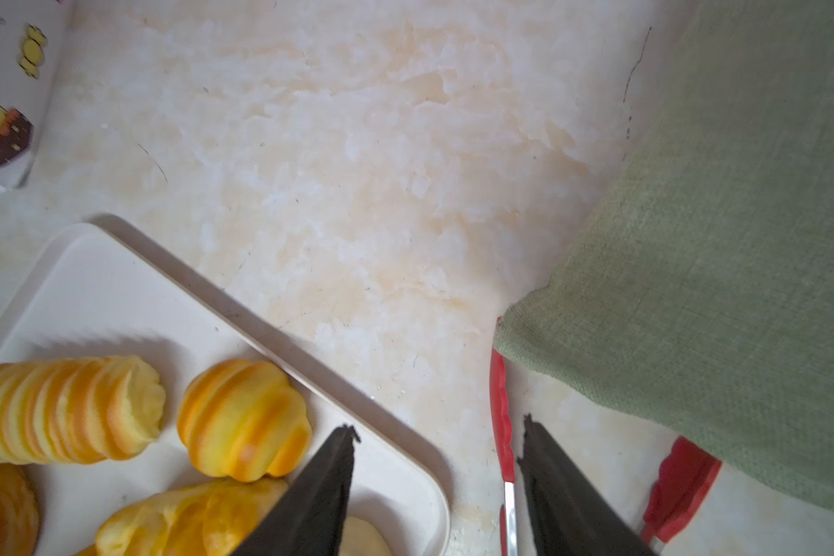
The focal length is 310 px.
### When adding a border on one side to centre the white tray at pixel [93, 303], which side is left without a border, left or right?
Right.

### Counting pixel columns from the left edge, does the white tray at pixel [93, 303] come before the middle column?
Yes.

